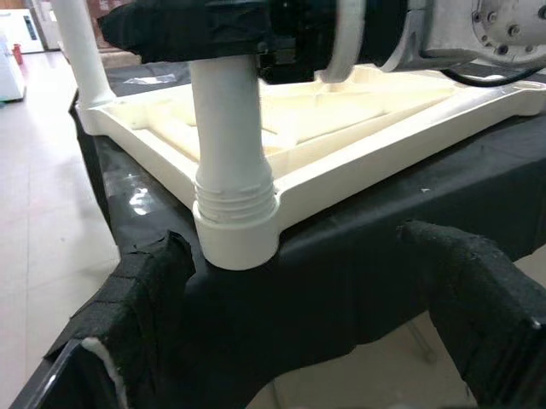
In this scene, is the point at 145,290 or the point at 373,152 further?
the point at 373,152

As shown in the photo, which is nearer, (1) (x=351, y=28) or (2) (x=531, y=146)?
(1) (x=351, y=28)

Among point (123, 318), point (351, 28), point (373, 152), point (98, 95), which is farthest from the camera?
point (98, 95)

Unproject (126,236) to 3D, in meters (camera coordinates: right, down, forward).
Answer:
(-0.096, 0.021, 0.223)

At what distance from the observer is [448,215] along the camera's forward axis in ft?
0.818

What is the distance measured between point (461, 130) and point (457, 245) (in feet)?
0.904

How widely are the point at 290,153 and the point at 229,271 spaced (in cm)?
12.7

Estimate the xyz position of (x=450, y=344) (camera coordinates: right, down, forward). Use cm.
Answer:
(4.1, 3.3, 8.0)

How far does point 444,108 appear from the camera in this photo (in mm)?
319

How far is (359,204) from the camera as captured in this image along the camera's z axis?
0.789ft

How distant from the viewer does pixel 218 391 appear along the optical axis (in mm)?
198

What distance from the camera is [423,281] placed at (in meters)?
0.094

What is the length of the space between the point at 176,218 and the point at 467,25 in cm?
20.0

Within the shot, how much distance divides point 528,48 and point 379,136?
0.355 feet

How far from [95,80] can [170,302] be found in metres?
0.479

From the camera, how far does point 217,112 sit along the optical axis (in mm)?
147

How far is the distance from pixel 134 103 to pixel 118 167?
0.137m

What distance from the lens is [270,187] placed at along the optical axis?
0.591 ft

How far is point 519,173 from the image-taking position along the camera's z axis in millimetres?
281

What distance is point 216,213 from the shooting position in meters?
0.173

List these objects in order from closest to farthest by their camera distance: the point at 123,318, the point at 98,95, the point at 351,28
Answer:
the point at 123,318
the point at 351,28
the point at 98,95

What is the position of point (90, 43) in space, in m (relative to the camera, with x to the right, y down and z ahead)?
(-0.250, -0.217, 0.463)
